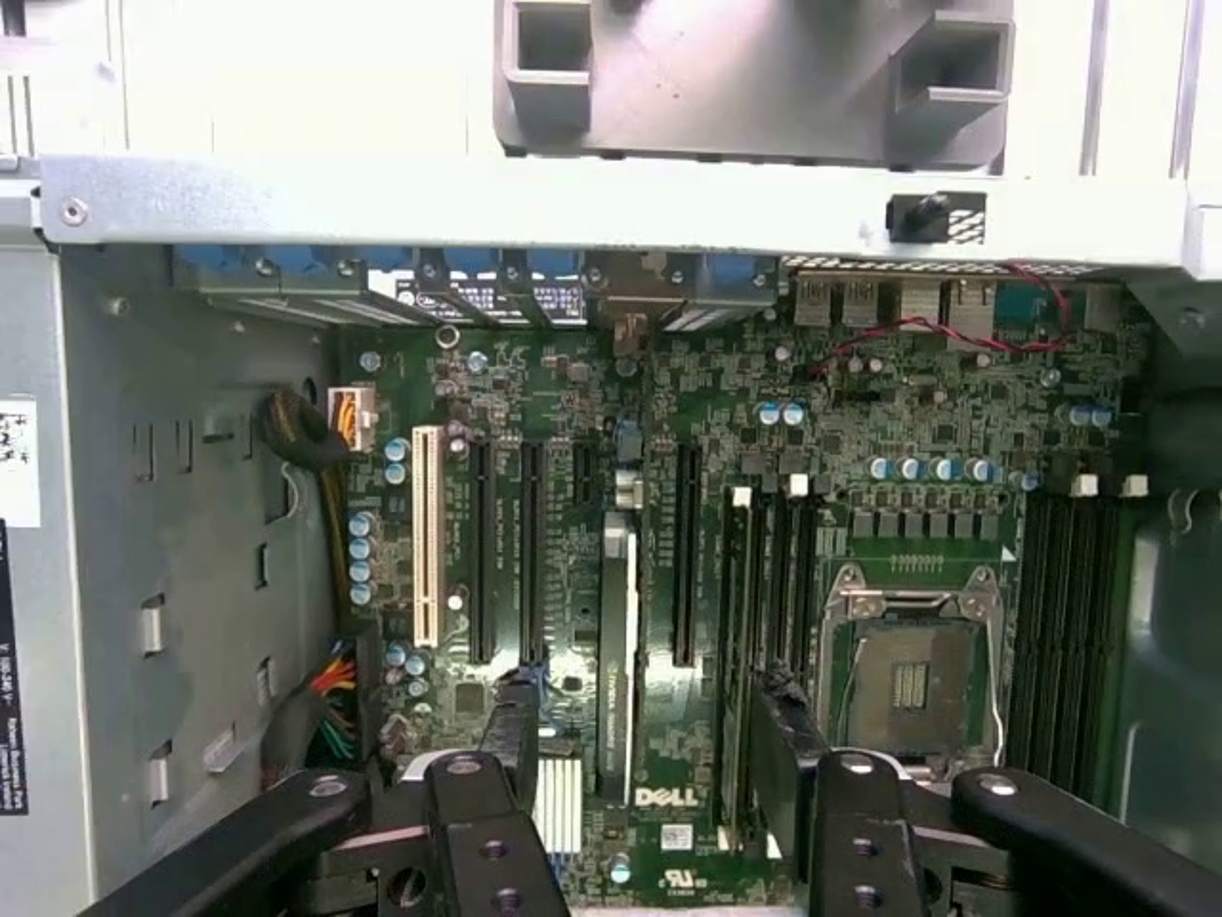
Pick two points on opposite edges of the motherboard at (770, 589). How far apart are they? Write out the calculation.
Physical size ~ 27.3 cm
Edge pixels: (353, 608), (1020, 579)
Apparent size = sqrt((1020 - 353)**2 + (608 - 579)**2) = 668 px
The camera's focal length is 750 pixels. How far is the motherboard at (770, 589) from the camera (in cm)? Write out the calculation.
Distance = focal length * physical size / apparent size = 750 * 27.3 / 668 = 30.7 cm
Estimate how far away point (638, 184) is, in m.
0.142
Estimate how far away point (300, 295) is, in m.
0.185
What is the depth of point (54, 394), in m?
0.150
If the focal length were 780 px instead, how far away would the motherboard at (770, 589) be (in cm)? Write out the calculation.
Distance = focal length * physical size / apparent size = 780 * 27.3 / 668 = 31.9 cm
